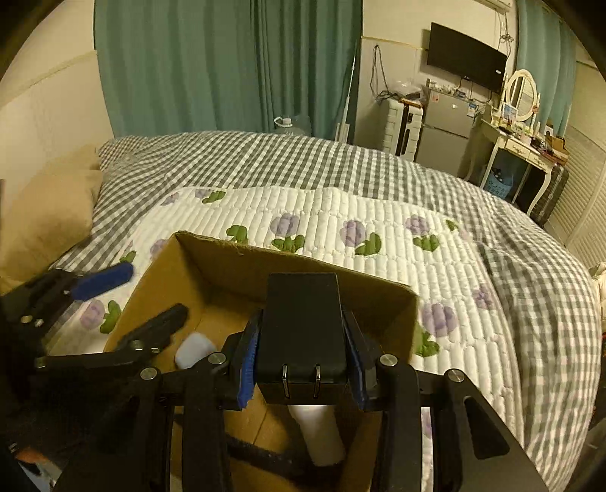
Of the black plug-in power adapter at pixel (303, 326) and the white floral quilted mat at pixel (379, 212), the camera is farther from the white floral quilted mat.
The open brown cardboard box at pixel (235, 265) appears at a camera distance of 210 mm.
The estimated depth of the grey gingham bedspread at pixel (303, 159) from the camera is 444 mm.
Judging by eye, the spot at (283, 120) is 1444 mm from the camera.
